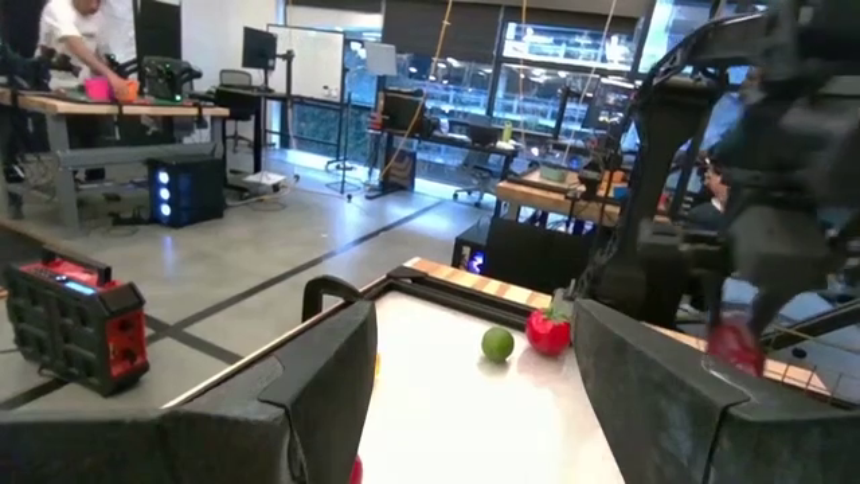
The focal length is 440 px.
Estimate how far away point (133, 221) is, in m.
3.17
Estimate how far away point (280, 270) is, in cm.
279.9
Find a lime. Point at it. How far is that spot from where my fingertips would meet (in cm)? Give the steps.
Where the fingertips would meet: at (474, 322), depth ~ 11.0 cm
Lime: at (497, 343), depth ~ 61.9 cm
Forward = object depth - fingertip depth = 61.9 - 11.0 = 50.9 cm
Right of the fingertips ~ 8.0 cm
Down from the fingertips ~ 12.0 cm
Total distance = sqrt(forward**2 + right**2 + down**2) = sqrt(50.9**2 + 8.0**2 + 12.0**2) = 52.9 cm
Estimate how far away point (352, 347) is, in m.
0.08
